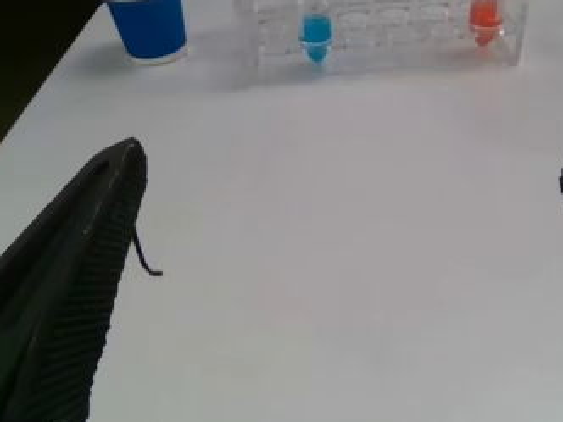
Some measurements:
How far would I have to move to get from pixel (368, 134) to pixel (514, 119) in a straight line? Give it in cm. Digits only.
11.0
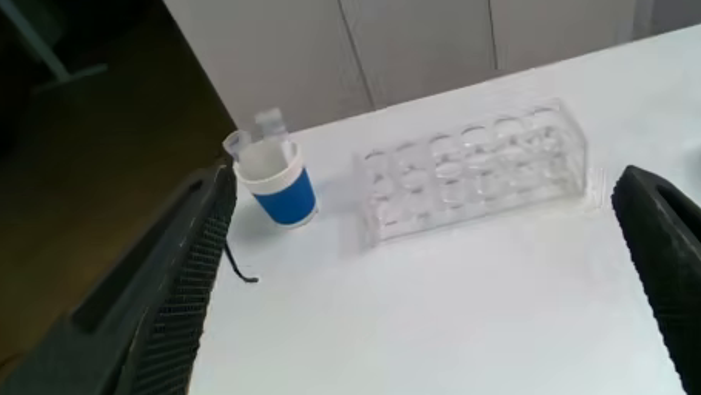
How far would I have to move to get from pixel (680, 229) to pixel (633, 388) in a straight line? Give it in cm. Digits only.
36.0
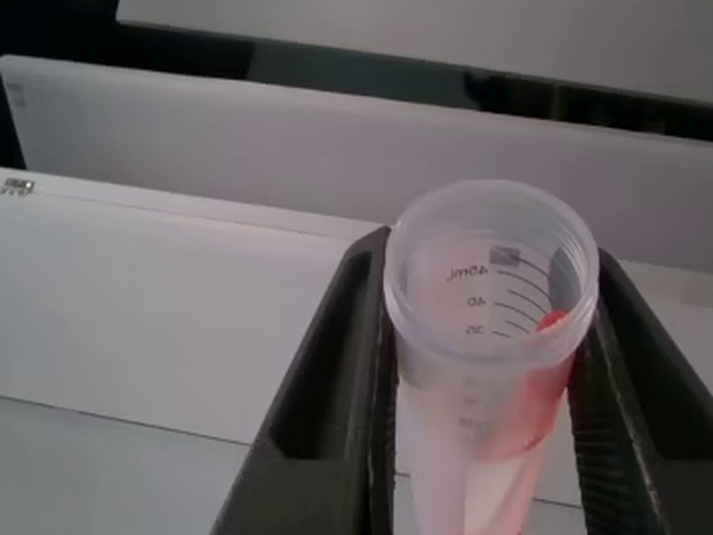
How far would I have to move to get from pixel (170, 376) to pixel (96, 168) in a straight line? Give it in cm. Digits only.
43.4
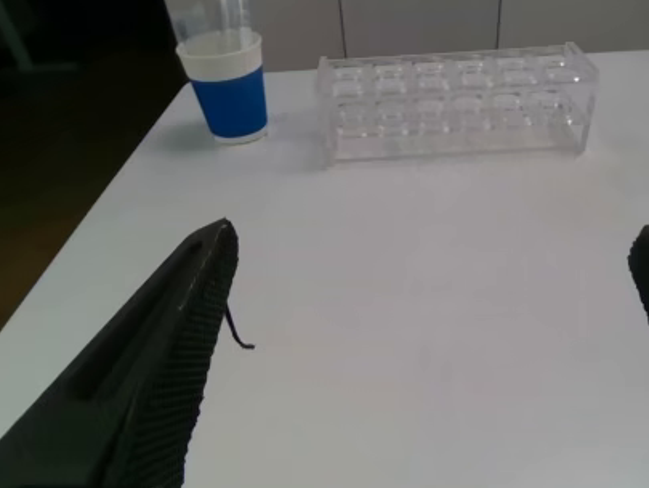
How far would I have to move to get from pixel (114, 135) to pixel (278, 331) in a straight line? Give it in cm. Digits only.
227.1
